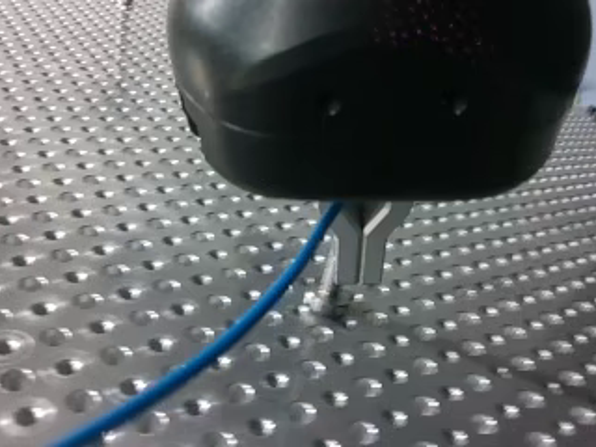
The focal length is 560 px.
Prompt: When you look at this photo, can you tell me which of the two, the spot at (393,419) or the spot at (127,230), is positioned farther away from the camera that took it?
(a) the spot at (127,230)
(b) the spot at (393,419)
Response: (a) the spot at (127,230)

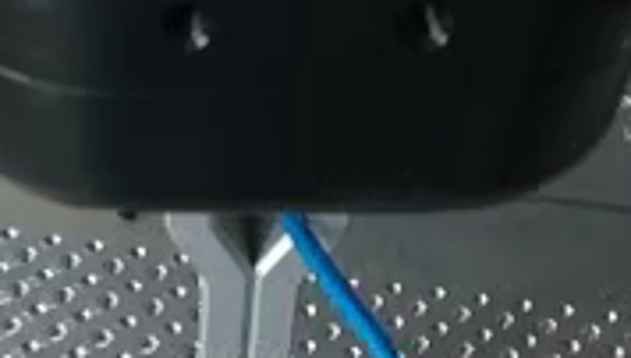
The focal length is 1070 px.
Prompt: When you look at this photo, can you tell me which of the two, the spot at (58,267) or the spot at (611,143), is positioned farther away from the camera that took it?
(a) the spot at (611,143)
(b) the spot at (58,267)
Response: (a) the spot at (611,143)

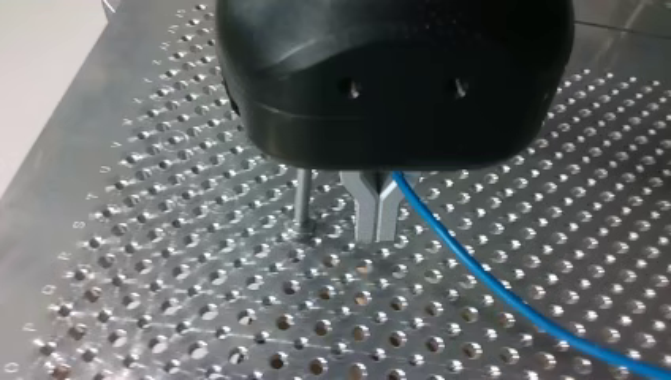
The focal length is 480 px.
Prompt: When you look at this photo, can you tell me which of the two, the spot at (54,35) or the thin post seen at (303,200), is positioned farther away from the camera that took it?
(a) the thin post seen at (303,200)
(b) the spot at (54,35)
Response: (b) the spot at (54,35)

